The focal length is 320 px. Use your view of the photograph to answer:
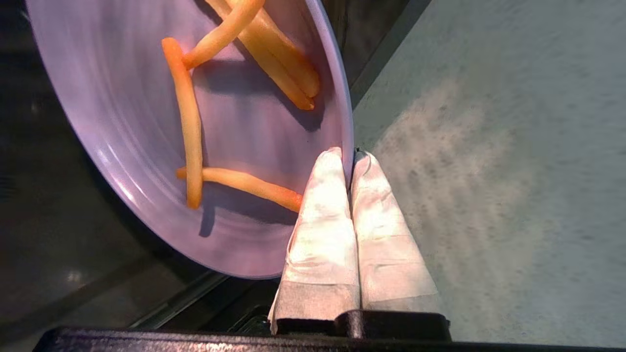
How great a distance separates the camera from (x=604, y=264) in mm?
189

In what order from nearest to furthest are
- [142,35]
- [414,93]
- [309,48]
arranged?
[309,48], [142,35], [414,93]

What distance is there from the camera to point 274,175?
175 mm

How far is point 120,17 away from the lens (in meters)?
0.177

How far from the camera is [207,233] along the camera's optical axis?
198mm

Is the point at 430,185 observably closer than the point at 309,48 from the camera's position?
No

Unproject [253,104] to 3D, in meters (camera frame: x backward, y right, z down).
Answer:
(-0.169, -0.032, -0.039)

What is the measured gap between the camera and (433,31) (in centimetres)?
20.6

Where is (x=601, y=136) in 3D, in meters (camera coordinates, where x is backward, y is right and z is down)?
(-0.173, 0.159, -0.023)

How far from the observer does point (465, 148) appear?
0.703ft

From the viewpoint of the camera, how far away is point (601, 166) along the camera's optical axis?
0.177 meters

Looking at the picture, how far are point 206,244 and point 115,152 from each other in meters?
0.086

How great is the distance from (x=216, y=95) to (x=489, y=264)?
21.7cm

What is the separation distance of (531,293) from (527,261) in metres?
0.024

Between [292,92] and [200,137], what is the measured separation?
6.7cm

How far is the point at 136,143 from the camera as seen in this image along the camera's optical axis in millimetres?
206

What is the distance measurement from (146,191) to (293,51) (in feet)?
0.454

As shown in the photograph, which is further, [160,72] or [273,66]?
[160,72]

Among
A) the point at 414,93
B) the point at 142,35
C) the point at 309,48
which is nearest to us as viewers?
the point at 309,48

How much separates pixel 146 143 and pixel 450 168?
207mm

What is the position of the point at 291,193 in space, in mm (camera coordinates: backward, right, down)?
(-163, -12, 8)

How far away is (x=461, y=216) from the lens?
0.227 metres

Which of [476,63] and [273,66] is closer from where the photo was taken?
[273,66]
